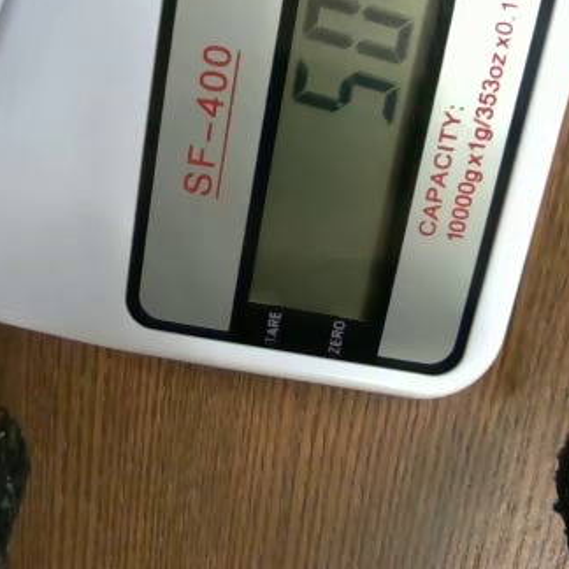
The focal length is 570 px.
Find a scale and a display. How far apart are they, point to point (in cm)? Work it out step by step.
Scale: pixel (269, 223), depth ≈ 9.0 cm
Display: pixel (366, 9), depth ≈ 8.3 cm
Offset across the image ≈ 3.4 cm
Depth offset = 9.0 − 8.3 = 0.7 cm
Straight-line distance = √(offset across the image² + depth offset²) = √(3.4² + 0.7²) = 3.5 cm
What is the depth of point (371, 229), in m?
0.090
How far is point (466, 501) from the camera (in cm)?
11.6
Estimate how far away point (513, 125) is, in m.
0.086
